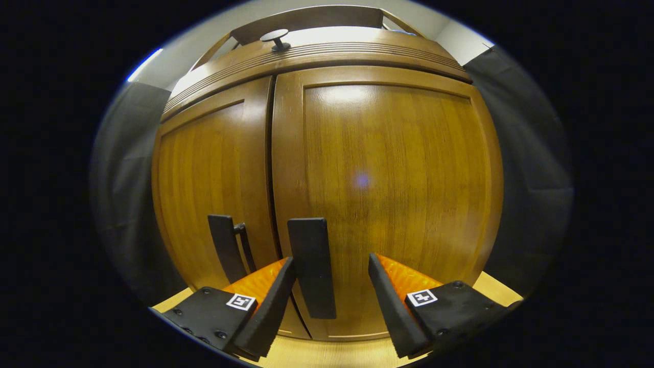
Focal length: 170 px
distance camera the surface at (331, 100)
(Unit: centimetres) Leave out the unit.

13.9

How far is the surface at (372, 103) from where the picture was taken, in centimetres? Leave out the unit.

13.5

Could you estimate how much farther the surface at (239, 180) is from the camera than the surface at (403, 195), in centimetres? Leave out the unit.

2.3

